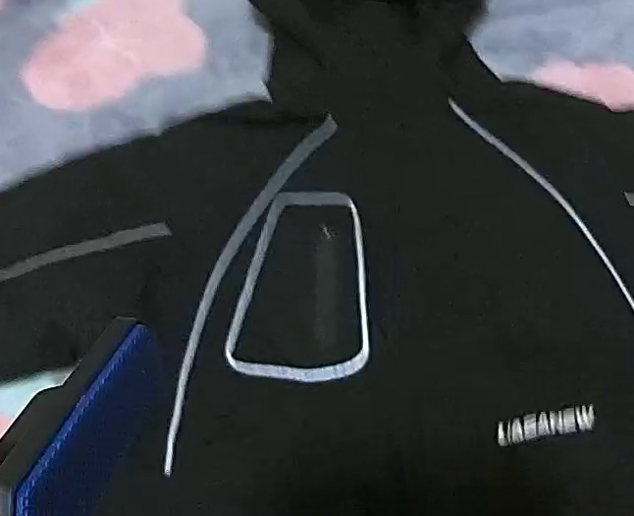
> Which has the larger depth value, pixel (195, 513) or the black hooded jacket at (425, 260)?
The black hooded jacket at (425, 260).
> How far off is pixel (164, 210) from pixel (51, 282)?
13cm.
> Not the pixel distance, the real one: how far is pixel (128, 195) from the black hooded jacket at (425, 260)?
29cm.
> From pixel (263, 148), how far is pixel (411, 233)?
17cm.
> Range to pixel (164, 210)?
57cm.
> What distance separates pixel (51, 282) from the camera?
53cm.
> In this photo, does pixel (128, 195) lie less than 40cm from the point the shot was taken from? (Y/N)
N.
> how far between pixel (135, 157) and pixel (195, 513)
37cm.
